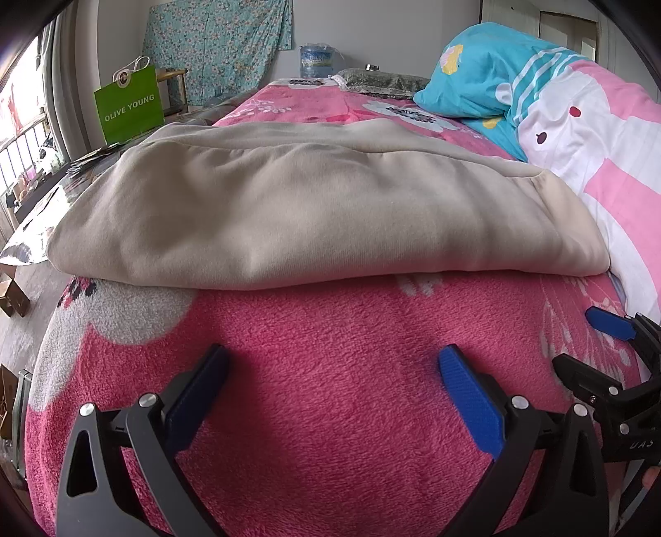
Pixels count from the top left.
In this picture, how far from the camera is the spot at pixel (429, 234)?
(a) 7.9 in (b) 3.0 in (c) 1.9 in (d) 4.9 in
d
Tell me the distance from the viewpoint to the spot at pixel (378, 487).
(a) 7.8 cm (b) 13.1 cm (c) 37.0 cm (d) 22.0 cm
a
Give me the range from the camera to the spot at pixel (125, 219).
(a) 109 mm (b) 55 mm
a
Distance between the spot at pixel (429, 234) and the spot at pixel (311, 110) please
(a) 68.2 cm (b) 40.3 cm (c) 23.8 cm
a
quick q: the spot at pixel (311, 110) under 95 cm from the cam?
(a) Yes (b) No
a
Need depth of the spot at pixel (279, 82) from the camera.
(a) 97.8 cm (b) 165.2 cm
b
